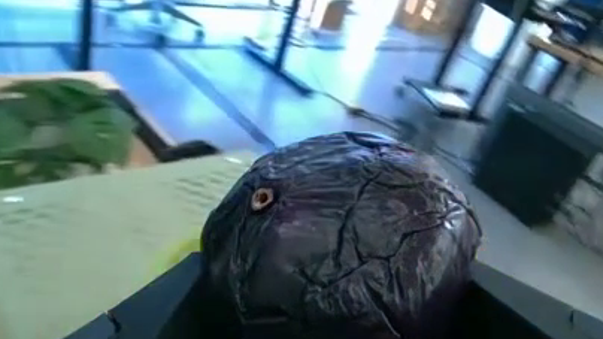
[INFO] the spot at pixel (551, 123) behind the purple fruit near (338, 282) (depth): 2.58 m
[INFO] nearer item, the spot at pixel (229, 88) vs the spot at pixel (258, 309): the spot at pixel (258, 309)
[INFO] point-to-point distance the spot at pixel (229, 88)–the purple fruit near (338, 282): 3.13 m
[INFO] the spot at pixel (48, 117) depth estimate: 0.47 m
[INFO] depth of the spot at pixel (521, 144): 2.70 m
[INFO] Euclidean distance the spot at pixel (48, 117) to the spot at pixel (41, 44): 2.68 m
